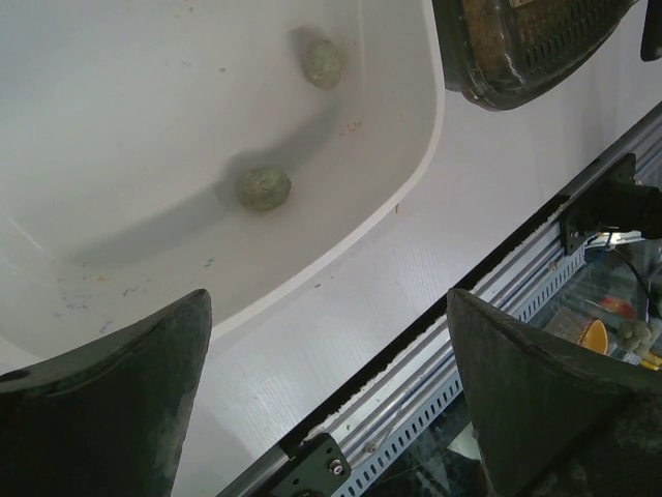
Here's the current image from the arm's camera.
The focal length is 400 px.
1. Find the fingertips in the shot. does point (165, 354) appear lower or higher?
lower
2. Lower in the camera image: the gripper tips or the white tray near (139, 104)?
the gripper tips
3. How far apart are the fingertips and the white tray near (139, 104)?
approx 17.0 cm
